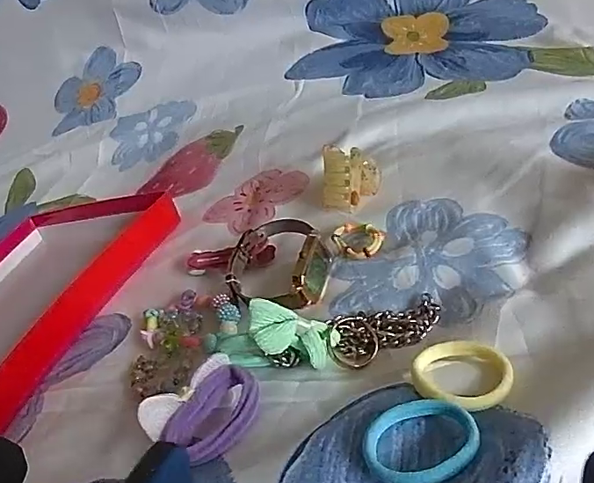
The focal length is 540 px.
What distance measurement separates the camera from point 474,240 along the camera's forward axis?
0.279m

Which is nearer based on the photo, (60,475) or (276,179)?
(60,475)

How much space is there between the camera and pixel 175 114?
1.970 feet

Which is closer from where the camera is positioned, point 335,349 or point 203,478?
point 203,478

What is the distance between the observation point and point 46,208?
565mm

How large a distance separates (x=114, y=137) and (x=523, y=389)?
1.826 ft

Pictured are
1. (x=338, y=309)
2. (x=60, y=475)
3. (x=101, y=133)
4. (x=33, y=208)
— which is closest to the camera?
(x=60, y=475)

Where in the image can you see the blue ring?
(422,442)

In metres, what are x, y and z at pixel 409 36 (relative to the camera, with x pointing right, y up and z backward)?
(0.119, 0.232, -0.568)

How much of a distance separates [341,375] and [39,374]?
0.195m

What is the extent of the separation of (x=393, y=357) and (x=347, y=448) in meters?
0.060

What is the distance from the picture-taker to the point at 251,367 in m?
0.249

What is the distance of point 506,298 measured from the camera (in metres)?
0.235

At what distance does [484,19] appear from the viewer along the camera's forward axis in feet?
1.748

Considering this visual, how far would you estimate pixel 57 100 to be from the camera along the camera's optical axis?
0.714m

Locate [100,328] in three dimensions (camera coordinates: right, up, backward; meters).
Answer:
(-0.128, -0.053, -0.331)

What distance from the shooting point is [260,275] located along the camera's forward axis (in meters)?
0.319

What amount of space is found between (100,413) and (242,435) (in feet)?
0.300
